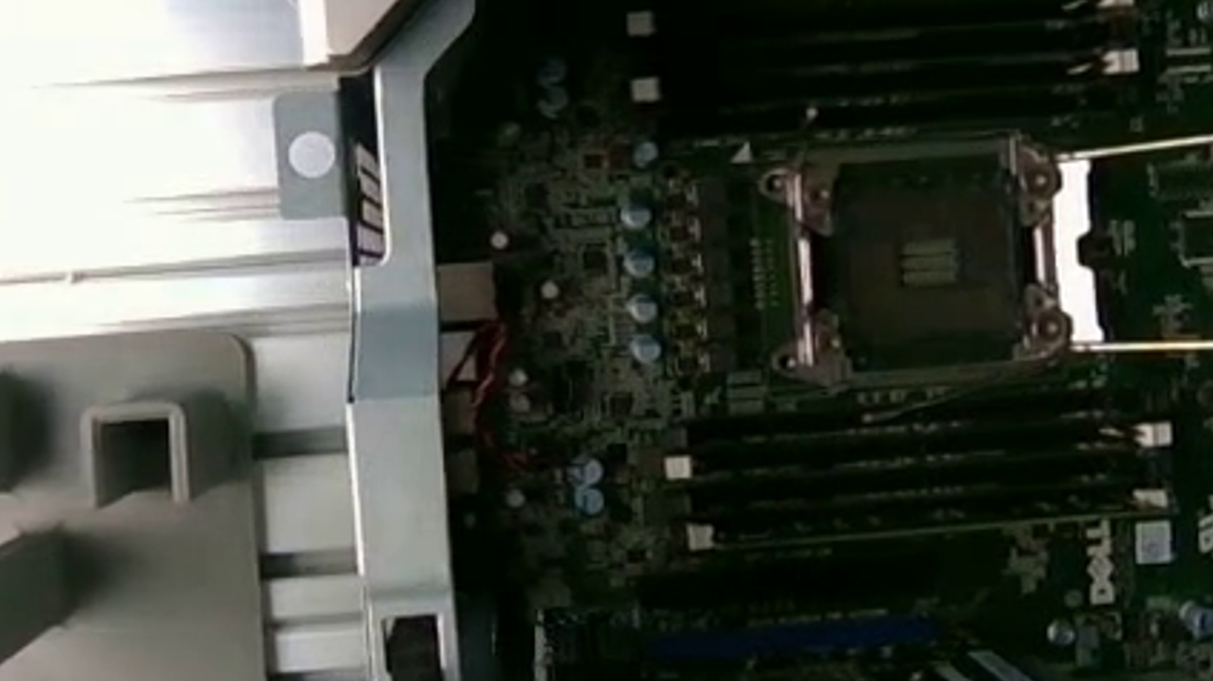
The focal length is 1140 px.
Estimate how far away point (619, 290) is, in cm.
35.6
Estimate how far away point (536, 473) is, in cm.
35.3
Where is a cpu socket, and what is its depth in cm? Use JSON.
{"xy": [919, 244], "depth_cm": 35.7}
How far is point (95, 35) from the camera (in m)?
0.371
